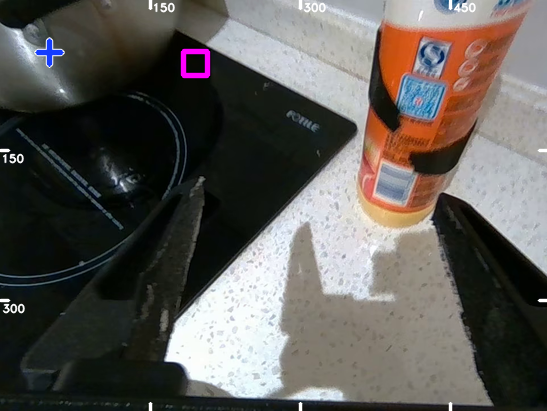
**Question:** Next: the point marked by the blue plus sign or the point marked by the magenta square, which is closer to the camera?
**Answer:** the point marked by the blue plus sign

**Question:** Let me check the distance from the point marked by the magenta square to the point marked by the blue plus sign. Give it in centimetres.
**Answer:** 12.3 cm

